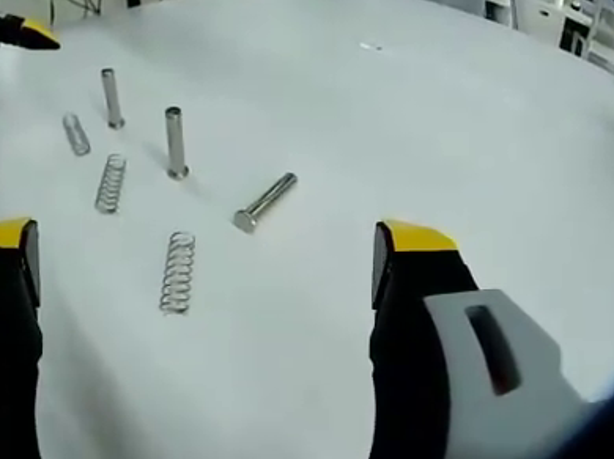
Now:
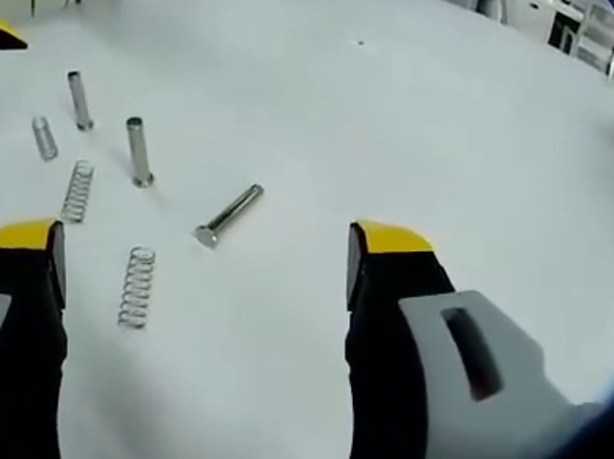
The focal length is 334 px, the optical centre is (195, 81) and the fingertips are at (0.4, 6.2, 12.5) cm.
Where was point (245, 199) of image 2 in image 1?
[280, 187]
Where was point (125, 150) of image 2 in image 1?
[160, 142]
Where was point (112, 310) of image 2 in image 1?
[152, 295]
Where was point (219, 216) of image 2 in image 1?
[257, 201]
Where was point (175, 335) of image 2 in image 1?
[211, 322]
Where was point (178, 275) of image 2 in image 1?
[218, 260]
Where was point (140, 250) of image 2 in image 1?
[181, 235]
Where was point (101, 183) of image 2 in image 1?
[134, 175]
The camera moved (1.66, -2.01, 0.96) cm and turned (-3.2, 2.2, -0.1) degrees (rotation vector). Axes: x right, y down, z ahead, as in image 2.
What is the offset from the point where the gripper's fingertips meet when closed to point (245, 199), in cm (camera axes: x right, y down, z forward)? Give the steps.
In image 1: (280, 187)
Lens distortion: small
With the camera's turn undone = (280, 187) rotated by (3.2, -2.2, 0.1) degrees = (265, 166)
Shift in y = 166 - 199 = -33 px
Pixels from centre = 166 - 81 = 85 px
Depth = (focal length * move down - pixels from centre * move ahead) / shift = (334 * (-2.01) - 85 * 0.96) / (-33) = (-671.34 - 81.6) / (-33) = -752.94 / (-33) = 22.8 cm
Right of the camera ≈ 3.6 cm
Down from the camera ≈ 8.6 cm
Offset = (right, down, depth) - fingertips = (3.6, 8.6, 22.8) - (0.4, 6.2, 12.5) = (3.2, 2.4, 10.3) cm
Would closing now pinch that exact spot? no
